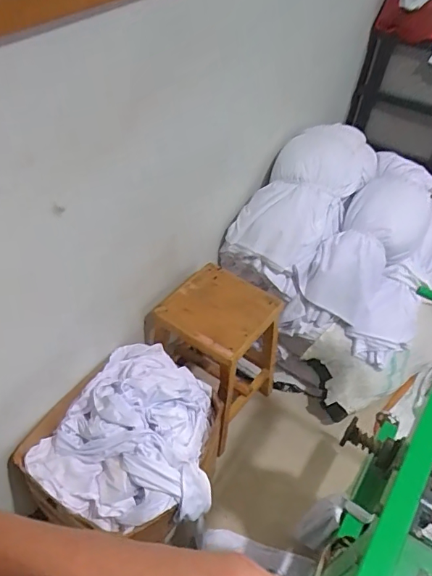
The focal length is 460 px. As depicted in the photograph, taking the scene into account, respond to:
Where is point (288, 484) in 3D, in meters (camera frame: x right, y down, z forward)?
(0.246, 0.673, 1.551)

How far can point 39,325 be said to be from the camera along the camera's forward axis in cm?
104.9

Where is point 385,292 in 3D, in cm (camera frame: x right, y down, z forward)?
(54.7, 1.8, 152.4)

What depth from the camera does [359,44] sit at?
6.054 feet

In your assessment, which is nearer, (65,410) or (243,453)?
(65,410)

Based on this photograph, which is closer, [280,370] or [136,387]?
[136,387]

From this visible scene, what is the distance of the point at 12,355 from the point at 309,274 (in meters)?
0.947

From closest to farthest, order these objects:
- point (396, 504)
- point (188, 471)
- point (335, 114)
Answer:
1. point (396, 504)
2. point (188, 471)
3. point (335, 114)

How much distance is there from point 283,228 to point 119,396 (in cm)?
75.4

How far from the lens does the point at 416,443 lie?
737 millimetres

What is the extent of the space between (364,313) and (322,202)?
1.284 feet

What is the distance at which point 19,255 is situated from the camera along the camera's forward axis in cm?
88.8

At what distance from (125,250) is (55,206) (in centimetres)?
33.2

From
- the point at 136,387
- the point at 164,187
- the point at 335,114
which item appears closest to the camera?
the point at 136,387

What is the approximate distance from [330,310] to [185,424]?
0.663 meters

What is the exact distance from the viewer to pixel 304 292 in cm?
155.3

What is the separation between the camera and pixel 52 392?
1.164m

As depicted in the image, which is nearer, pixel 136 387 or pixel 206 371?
pixel 136 387

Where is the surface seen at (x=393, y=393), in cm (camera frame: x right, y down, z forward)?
(65.4, 39.2, 171.5)

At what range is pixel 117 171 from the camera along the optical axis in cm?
99.6

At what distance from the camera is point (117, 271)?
118.0 cm

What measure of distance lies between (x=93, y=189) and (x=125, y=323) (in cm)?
50.2

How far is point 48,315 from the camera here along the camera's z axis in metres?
1.048
